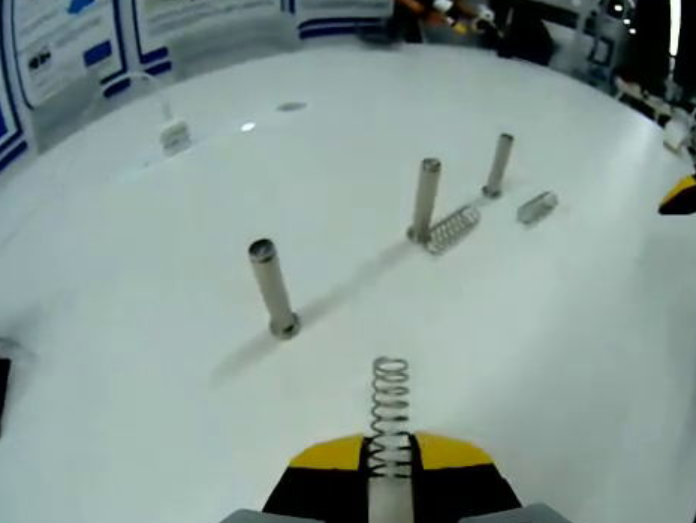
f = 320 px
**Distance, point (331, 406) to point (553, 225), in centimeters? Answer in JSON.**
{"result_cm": 22.6}

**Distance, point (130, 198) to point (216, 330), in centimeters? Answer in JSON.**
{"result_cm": 21.5}

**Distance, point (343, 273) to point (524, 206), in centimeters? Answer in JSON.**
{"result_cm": 15.8}

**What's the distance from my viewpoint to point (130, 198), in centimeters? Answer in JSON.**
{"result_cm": 27.2}

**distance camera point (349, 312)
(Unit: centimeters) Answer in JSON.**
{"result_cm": 17.2}

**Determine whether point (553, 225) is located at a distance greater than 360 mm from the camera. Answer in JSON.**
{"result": false}

